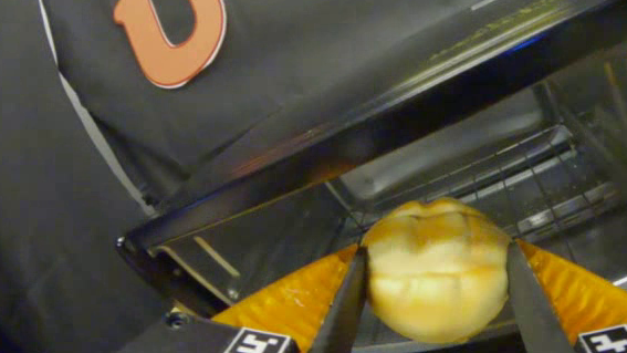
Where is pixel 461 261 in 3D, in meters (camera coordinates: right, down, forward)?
(0.053, 0.038, 0.122)

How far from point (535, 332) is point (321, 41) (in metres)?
0.56

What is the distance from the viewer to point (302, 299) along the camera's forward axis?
11.7 centimetres

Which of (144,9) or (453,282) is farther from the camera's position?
(144,9)

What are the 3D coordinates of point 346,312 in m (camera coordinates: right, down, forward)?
(0.008, 0.053, 0.114)

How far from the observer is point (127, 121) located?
81.6 centimetres

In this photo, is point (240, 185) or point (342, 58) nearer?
point (240, 185)

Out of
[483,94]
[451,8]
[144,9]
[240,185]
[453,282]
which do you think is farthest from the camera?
[144,9]

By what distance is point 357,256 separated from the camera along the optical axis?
0.482 feet

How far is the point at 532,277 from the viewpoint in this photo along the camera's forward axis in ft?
0.34

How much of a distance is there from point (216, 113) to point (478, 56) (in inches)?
26.18

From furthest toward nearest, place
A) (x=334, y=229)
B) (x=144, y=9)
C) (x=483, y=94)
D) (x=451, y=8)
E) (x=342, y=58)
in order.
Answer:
(x=144, y=9) > (x=342, y=58) > (x=451, y=8) > (x=334, y=229) > (x=483, y=94)

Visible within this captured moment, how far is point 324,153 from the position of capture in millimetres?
117

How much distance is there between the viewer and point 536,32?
0.242 ft

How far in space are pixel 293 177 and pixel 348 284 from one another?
4.8 cm

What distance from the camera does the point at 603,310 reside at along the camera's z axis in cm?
7.2

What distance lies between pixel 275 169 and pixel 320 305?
0.06m

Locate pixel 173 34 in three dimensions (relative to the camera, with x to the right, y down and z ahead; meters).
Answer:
(-0.321, -0.306, 0.655)

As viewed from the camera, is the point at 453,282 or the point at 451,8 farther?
the point at 451,8

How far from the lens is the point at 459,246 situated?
12.7cm

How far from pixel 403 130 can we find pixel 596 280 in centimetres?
9.0

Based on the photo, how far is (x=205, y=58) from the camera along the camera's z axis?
64.7 centimetres

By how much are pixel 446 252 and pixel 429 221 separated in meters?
0.02
